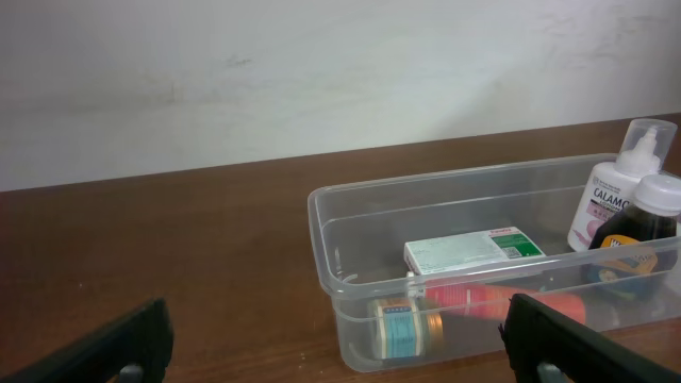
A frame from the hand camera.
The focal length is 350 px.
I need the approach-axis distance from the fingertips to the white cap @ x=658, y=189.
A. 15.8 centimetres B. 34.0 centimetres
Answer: A
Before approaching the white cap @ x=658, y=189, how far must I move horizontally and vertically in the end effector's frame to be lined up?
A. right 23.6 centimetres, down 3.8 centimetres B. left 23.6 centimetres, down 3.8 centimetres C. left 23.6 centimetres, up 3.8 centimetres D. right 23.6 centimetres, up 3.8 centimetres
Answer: A
